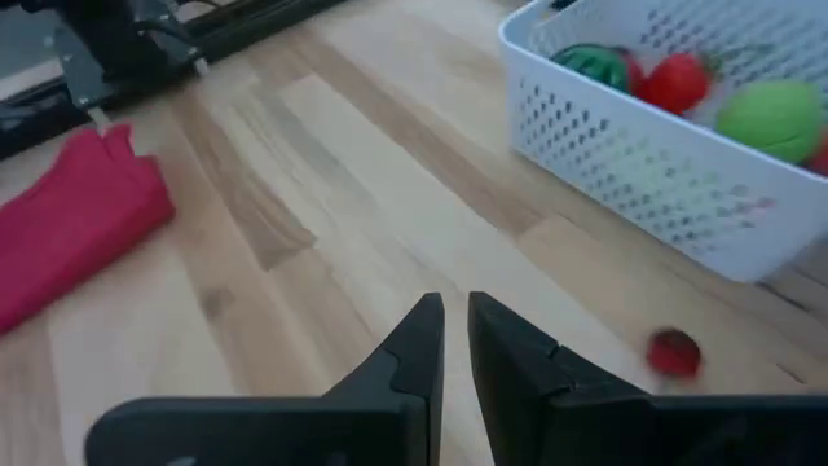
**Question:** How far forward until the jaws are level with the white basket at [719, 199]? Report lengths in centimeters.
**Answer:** 9 cm.

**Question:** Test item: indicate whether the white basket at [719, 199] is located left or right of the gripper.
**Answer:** Right.

